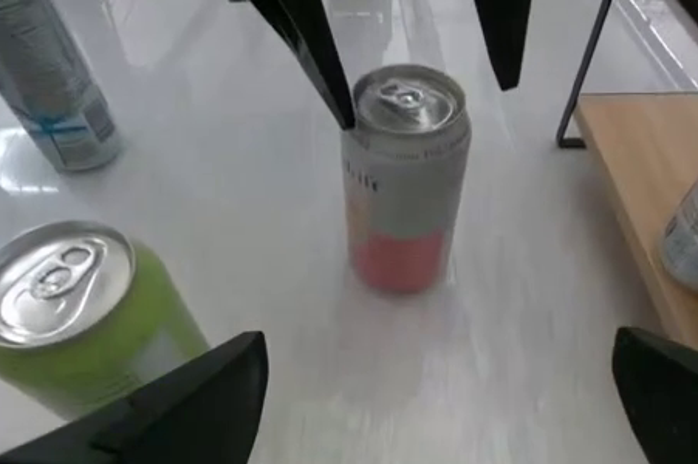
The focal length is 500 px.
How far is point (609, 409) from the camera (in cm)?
28.2
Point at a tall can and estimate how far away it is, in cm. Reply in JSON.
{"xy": [406, 146], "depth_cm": 23.0}
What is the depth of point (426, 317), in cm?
31.3
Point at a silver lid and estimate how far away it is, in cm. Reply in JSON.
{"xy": [51, 283], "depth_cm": 17.4}
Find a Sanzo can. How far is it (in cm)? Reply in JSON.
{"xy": [87, 330], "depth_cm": 16.5}
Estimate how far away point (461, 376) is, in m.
0.291
